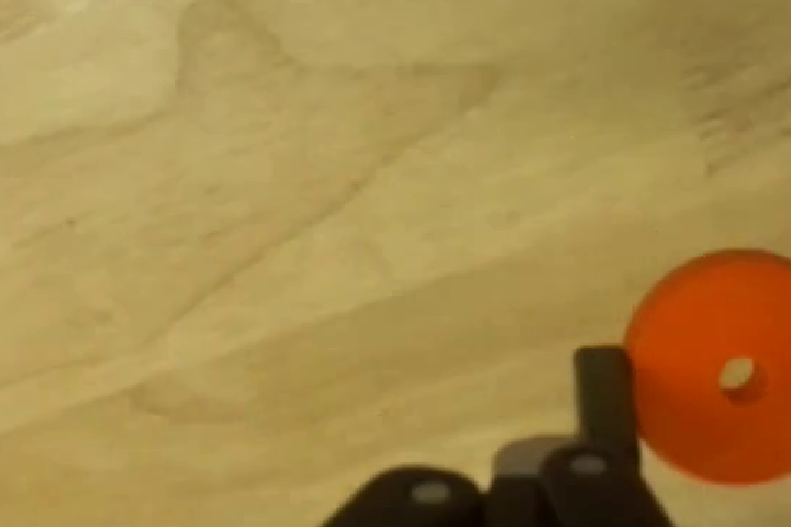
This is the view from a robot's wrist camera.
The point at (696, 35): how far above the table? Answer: It's 0.0 cm up.
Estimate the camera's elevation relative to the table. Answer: The camera is at 21.4 cm.
